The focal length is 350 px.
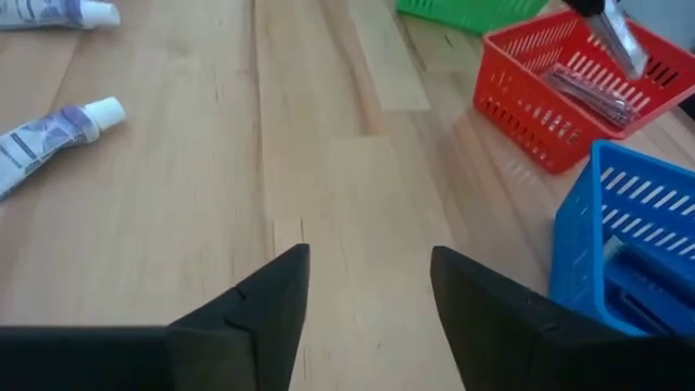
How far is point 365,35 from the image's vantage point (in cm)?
33.2

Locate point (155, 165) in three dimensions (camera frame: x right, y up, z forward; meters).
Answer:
(-0.118, 0.019, 0.219)

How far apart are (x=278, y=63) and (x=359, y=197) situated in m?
0.145

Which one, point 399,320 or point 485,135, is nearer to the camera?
point 399,320

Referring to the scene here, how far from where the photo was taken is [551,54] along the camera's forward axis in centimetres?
32.0

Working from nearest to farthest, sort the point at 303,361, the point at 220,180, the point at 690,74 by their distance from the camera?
1. the point at 303,361
2. the point at 220,180
3. the point at 690,74

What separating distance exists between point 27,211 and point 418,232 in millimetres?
221

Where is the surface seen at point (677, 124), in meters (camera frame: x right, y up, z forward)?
(0.299, 0.065, 0.313)

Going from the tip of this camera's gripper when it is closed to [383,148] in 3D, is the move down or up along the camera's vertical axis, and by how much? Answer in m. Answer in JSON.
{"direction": "up", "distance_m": 0.053}

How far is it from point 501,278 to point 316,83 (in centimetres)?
23.7

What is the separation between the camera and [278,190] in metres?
0.220

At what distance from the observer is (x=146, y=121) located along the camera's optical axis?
0.238m

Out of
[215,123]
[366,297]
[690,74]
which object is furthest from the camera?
[690,74]

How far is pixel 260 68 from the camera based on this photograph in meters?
0.285

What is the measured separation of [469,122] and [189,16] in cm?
26.2

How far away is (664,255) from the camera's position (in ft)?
0.731

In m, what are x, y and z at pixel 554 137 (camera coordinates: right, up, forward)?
(0.142, 0.040, 0.237)

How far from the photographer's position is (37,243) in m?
0.182

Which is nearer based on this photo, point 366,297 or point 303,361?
point 303,361

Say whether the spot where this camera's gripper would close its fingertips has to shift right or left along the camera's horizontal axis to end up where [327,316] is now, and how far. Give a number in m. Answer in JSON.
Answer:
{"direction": "left", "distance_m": 0.019}

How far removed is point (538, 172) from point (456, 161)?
62 mm

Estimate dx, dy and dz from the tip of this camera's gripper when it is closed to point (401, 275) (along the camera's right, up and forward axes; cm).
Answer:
(2.1, -2.6, 8.9)

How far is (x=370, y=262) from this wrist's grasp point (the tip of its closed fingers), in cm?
9.3

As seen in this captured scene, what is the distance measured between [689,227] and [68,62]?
432 mm

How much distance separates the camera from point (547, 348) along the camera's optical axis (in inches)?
2.17

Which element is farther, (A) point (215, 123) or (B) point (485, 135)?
(B) point (485, 135)

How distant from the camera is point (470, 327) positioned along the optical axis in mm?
80
